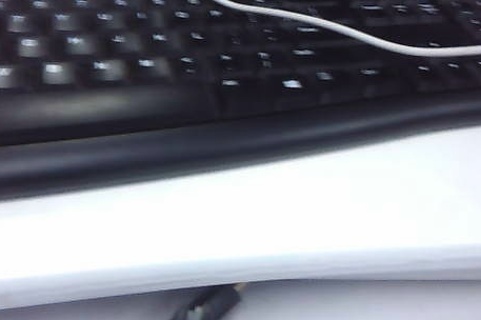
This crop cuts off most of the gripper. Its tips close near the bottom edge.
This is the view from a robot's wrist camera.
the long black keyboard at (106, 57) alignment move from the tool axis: 5 cm to the left and 0 cm up
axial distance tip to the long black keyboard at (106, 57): 13 cm
